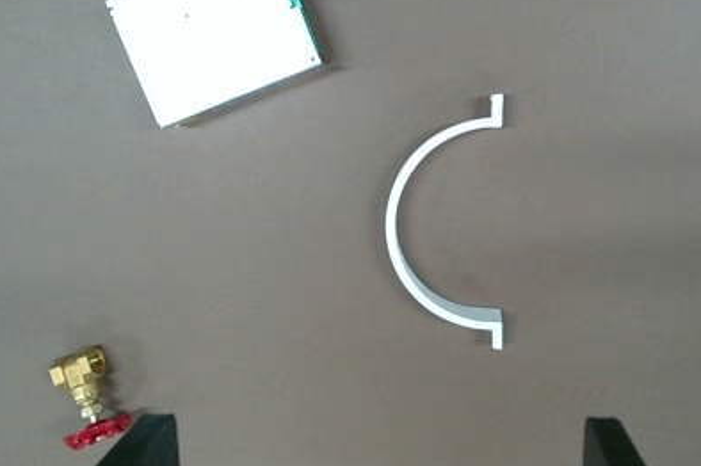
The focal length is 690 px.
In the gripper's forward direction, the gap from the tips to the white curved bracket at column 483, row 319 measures 377 mm.
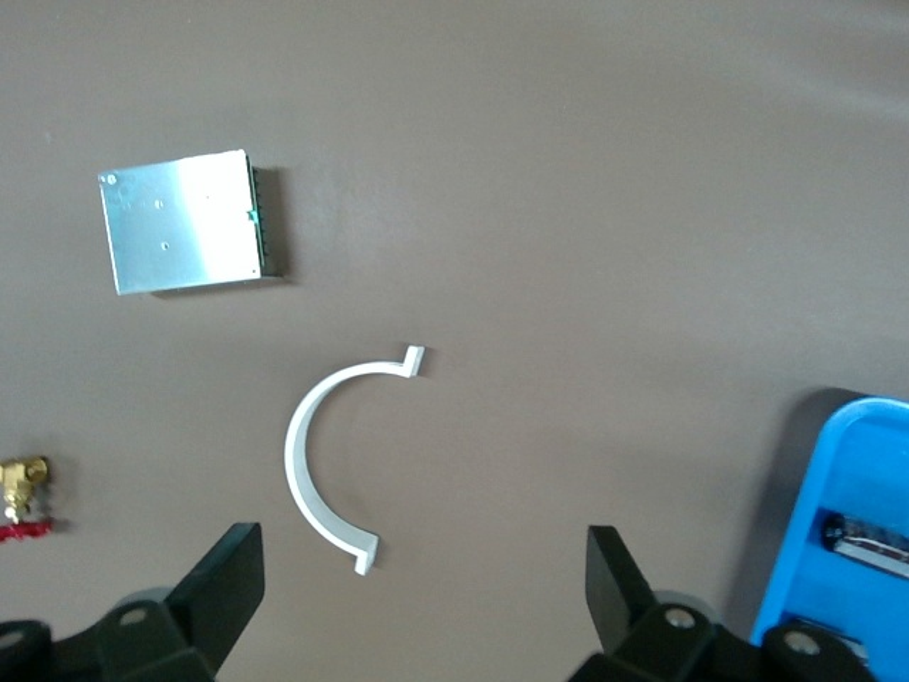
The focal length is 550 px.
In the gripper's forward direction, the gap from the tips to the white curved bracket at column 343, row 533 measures 294 mm.
